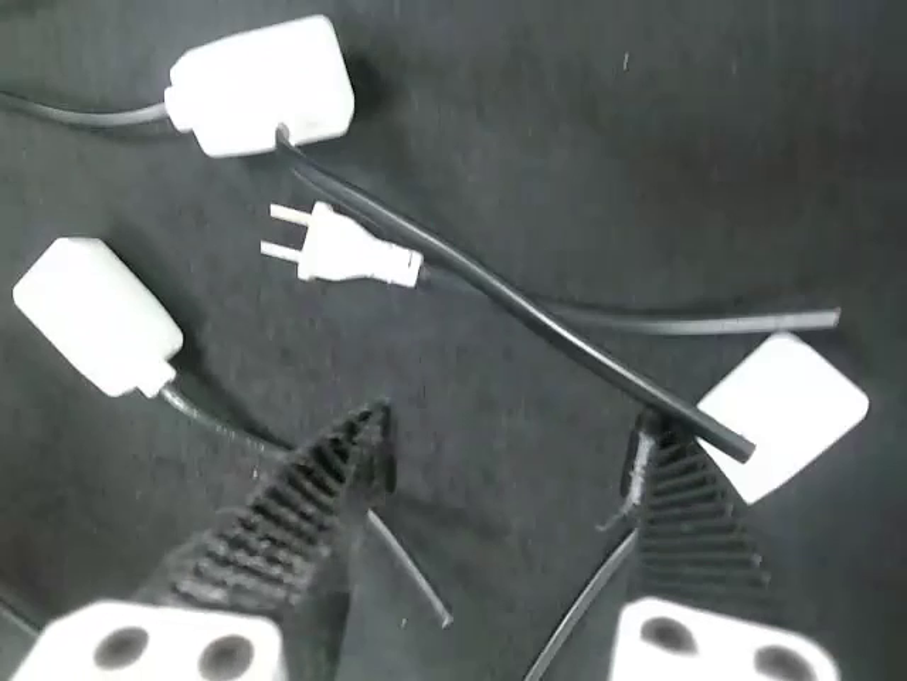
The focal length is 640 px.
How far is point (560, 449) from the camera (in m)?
0.220
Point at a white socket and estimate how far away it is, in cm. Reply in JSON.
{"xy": [262, 85], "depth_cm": 19.1}
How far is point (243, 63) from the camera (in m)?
0.189
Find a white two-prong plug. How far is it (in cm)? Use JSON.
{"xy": [342, 256], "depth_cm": 21.1}
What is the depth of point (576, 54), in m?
0.200
